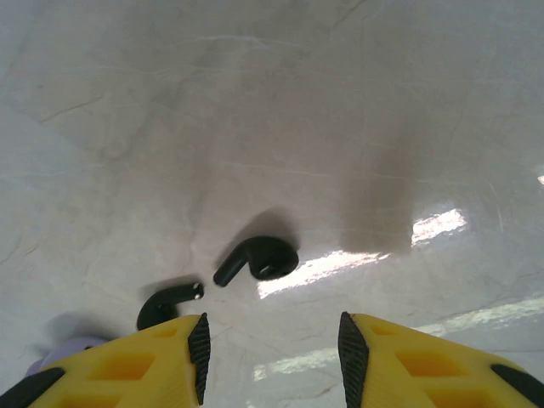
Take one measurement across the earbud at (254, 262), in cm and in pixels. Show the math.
Physical span: about 1.3 cm
Edge pixels: (251, 238), (257, 279)
Apparent span = sqrt((257 - 251)^2 + (279 - 238)^2) = 41 px
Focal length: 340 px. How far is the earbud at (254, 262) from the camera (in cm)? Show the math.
Distance from the camera = focal length * physical span / apparent span = 340 * 1.3 / 41 = 10.8 cm
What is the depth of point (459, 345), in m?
0.069
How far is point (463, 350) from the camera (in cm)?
6.7
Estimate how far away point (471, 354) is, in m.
0.065
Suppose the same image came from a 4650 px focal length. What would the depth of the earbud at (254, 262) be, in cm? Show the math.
Distance from the camera = focal length * physical span / apparent span = 4650 * 1.3 / 41 = 147.4 cm
